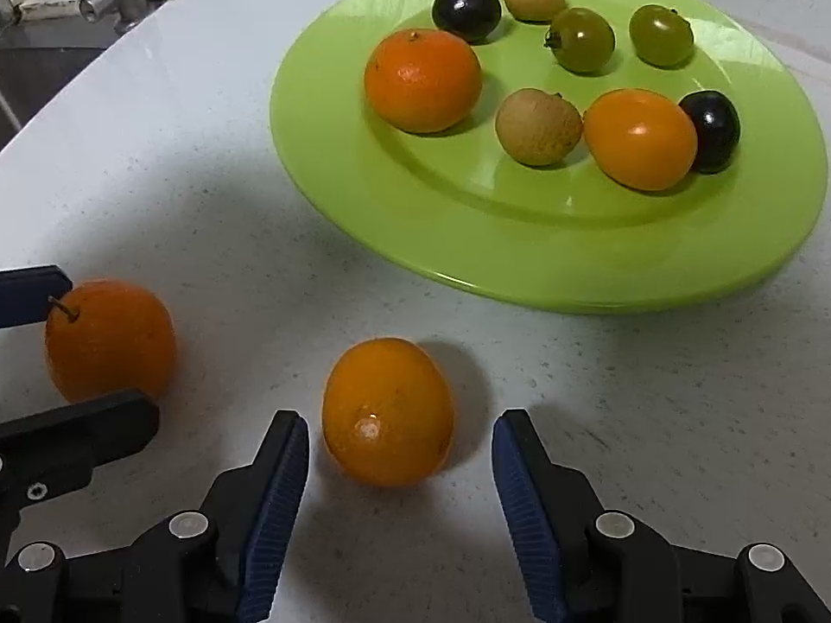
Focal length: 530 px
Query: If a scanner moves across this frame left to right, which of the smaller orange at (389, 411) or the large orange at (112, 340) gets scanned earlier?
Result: the large orange
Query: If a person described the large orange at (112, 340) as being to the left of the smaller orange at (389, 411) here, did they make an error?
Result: no
